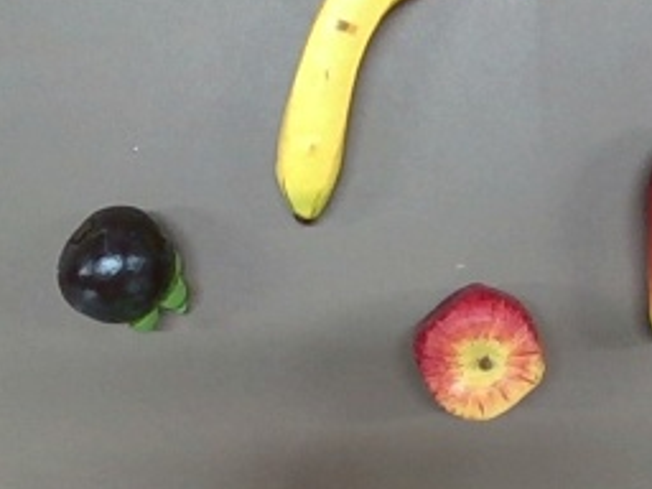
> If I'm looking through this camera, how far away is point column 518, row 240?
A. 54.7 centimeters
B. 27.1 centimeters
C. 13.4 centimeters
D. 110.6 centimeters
A.
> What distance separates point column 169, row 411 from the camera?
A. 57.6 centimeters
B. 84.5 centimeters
A.
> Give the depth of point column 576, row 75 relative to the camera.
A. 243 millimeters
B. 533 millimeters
B.
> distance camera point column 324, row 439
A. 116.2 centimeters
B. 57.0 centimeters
B.
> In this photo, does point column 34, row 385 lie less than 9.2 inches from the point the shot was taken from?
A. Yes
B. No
B.
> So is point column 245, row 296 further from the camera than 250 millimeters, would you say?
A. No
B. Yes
B.
